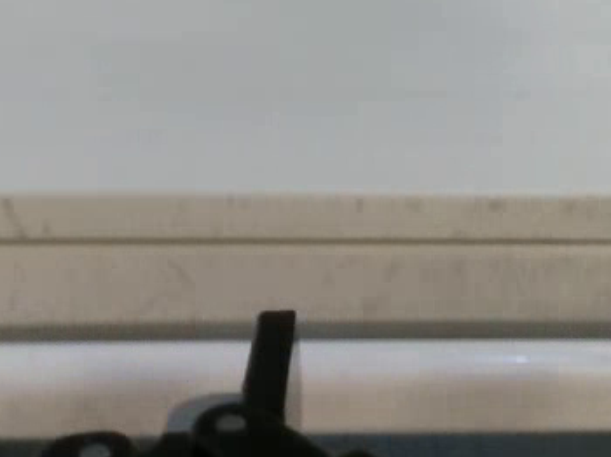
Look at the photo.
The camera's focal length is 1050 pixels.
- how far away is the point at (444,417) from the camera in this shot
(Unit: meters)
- 0.280 meters.
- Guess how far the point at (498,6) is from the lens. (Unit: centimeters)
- 40.5 centimeters.
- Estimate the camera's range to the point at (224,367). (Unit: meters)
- 0.272 meters.
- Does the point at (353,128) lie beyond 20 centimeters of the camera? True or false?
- True.
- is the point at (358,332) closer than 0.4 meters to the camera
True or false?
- True.
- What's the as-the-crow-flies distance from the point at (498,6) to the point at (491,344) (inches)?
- 6.8 inches.
